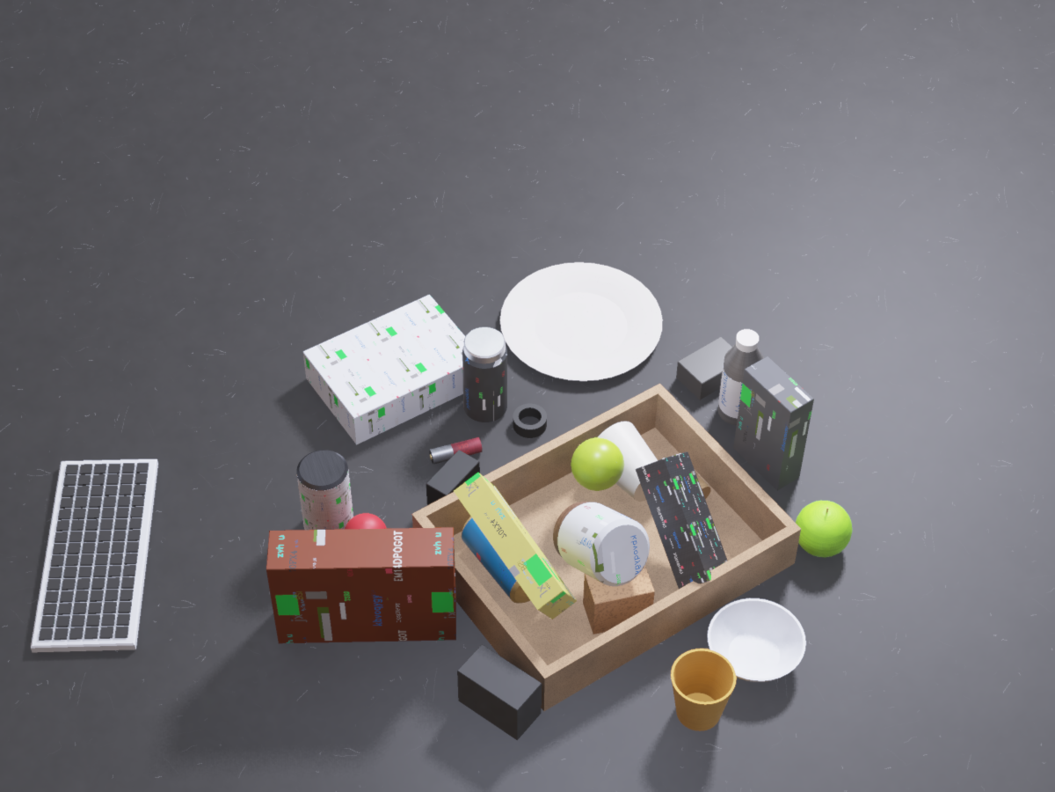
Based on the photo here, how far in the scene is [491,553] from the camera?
2.394 meters

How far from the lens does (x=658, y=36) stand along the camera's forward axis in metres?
3.179

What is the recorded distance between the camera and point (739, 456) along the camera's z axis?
2577 millimetres

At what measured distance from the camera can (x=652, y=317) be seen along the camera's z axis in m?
2.730

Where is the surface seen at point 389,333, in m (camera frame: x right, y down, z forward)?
(-0.195, -0.089, 2.646)

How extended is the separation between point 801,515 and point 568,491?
1.035ft

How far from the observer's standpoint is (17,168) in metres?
2.951

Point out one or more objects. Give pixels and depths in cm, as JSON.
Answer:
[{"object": "cup", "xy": [702, 687], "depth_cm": 231.6}]

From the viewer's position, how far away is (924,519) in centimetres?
250.8

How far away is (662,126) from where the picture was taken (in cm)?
302.8

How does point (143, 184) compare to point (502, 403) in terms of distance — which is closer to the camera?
point (502, 403)

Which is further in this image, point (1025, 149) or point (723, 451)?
point (1025, 149)

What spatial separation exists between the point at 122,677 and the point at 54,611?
0.428ft

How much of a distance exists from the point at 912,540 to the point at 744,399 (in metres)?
0.290

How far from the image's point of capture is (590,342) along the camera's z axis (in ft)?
8.888

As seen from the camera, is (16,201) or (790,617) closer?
(790,617)

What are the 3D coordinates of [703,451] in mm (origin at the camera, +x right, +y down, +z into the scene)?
(236, 75, 2512)

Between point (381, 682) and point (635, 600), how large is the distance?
0.333 metres
